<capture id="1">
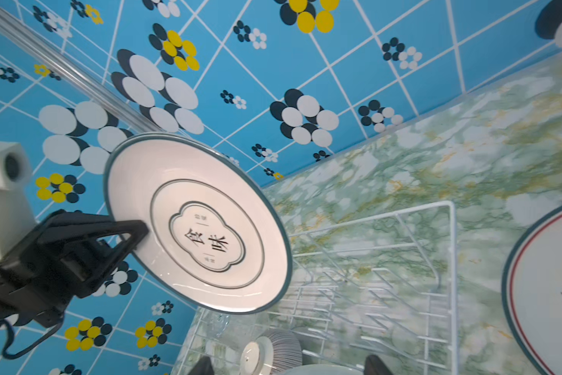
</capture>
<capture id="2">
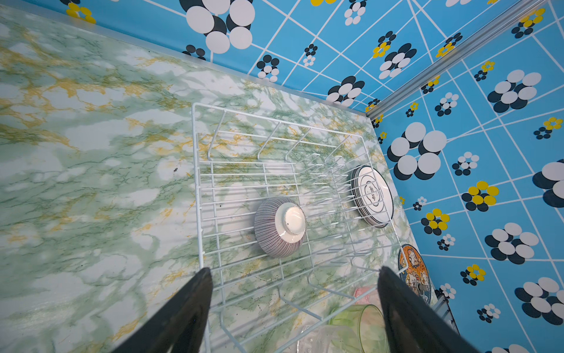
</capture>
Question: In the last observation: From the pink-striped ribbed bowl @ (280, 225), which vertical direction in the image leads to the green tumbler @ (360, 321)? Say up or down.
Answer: down

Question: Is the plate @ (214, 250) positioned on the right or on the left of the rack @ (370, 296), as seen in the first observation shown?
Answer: left

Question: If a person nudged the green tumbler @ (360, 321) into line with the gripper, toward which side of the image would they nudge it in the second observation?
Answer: left

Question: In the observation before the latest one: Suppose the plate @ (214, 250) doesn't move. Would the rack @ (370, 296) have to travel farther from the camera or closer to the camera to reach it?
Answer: closer

